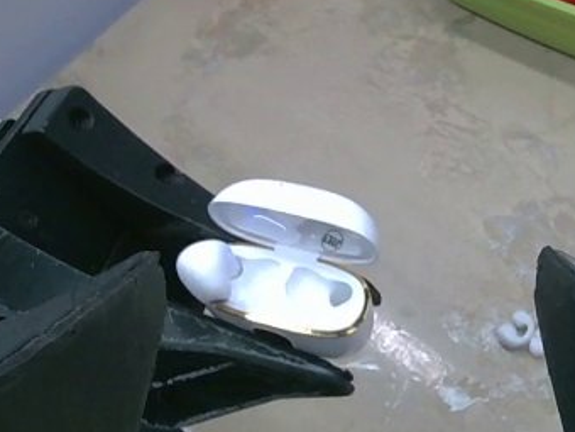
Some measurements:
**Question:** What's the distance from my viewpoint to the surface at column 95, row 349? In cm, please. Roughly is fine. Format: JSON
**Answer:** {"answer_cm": 11}

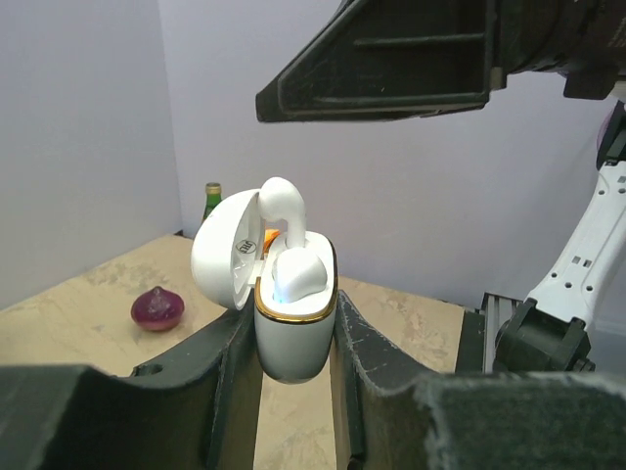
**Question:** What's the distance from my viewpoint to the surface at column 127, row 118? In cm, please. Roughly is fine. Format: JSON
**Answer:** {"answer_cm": 77}

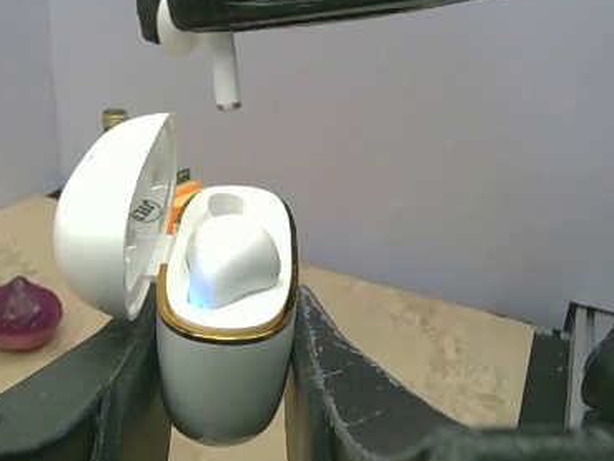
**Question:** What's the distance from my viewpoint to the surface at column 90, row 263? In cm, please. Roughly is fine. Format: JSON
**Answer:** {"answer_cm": 9}

